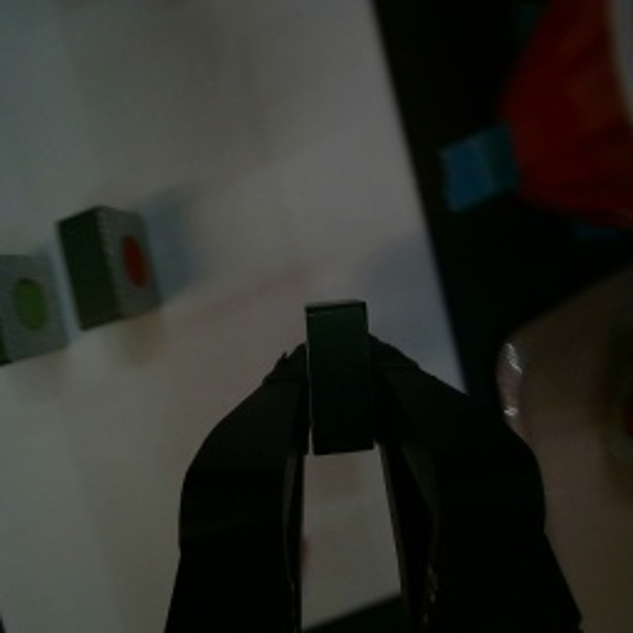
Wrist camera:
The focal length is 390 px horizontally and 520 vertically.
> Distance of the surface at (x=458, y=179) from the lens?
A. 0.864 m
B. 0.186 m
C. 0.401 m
B. 0.186 m
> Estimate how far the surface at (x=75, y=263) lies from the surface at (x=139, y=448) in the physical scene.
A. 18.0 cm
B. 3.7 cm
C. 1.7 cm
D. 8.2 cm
D. 8.2 cm
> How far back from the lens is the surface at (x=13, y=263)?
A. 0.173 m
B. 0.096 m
A. 0.173 m
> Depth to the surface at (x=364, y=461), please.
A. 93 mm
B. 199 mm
B. 199 mm
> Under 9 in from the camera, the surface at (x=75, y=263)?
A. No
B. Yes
B. Yes
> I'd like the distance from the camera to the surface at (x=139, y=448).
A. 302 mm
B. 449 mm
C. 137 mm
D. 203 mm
D. 203 mm
